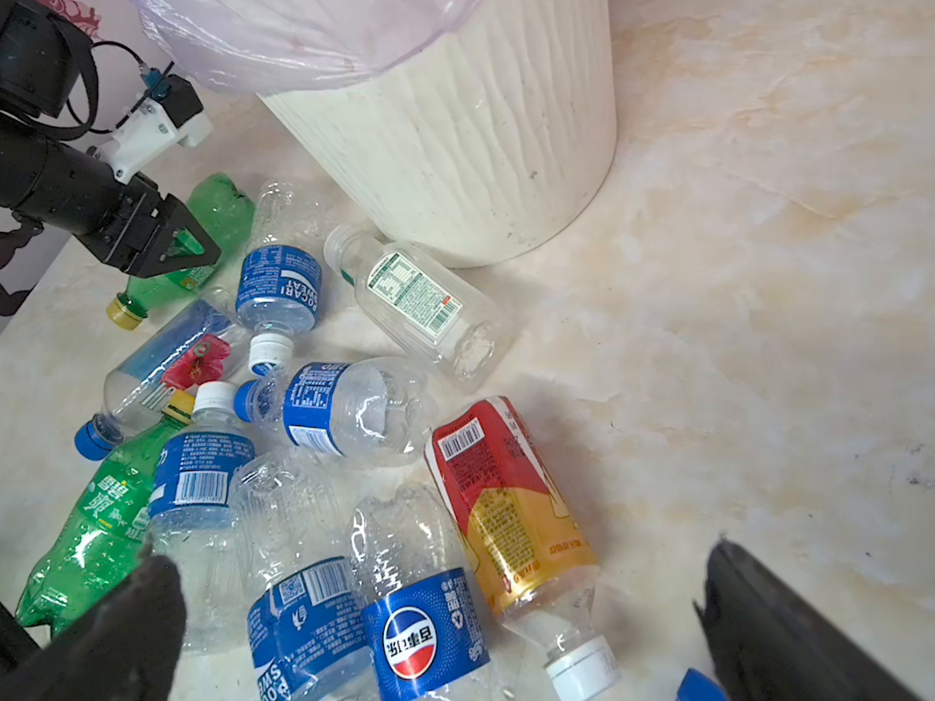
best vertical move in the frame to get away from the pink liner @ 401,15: down
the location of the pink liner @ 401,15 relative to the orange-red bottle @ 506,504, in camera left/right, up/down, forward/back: 5.0cm to the left, 21.3cm up and 3.2cm back
